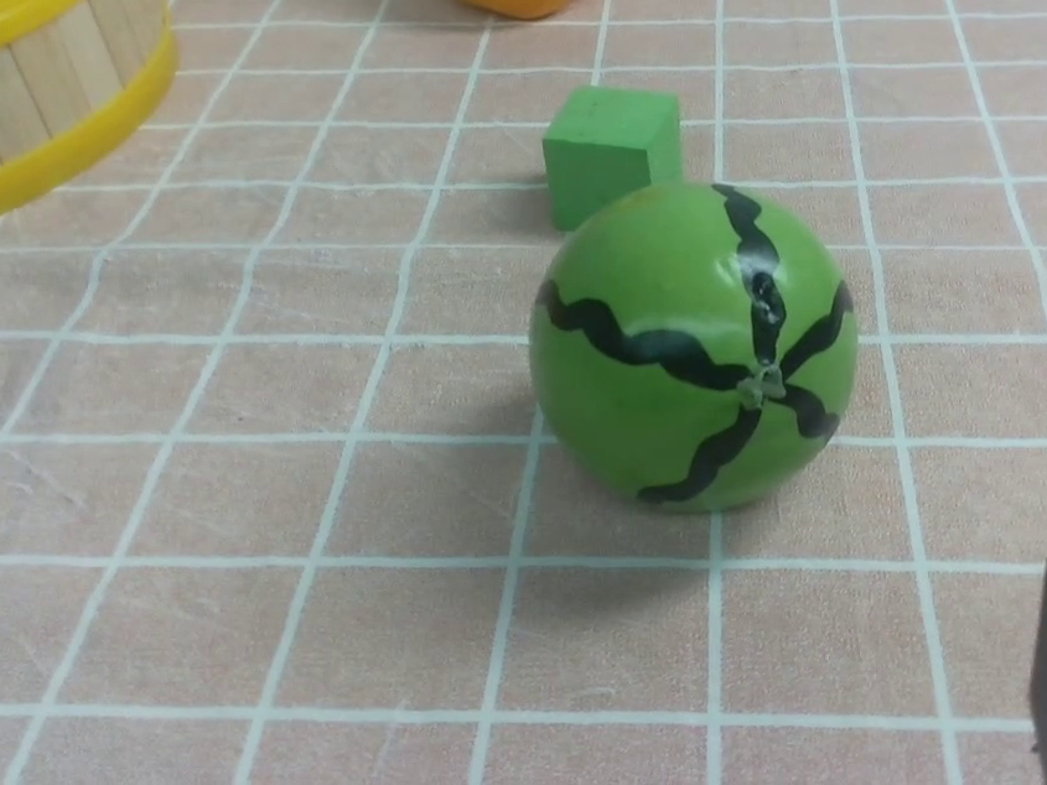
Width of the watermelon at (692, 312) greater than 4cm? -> Yes.
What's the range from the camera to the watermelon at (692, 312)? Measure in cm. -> 22.7cm.
